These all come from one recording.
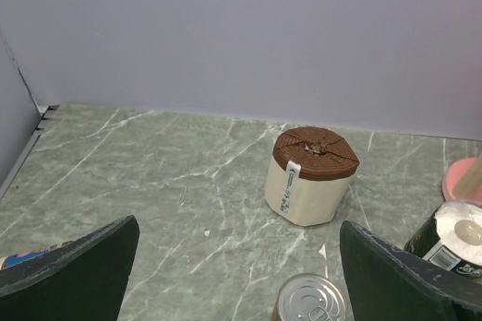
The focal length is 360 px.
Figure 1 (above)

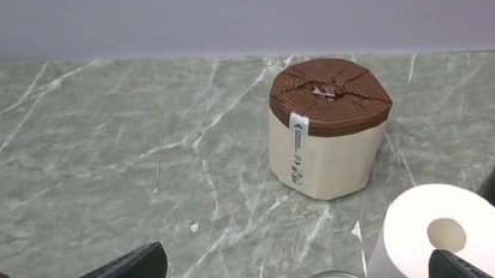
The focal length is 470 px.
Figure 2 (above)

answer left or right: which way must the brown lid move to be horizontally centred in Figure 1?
Left.
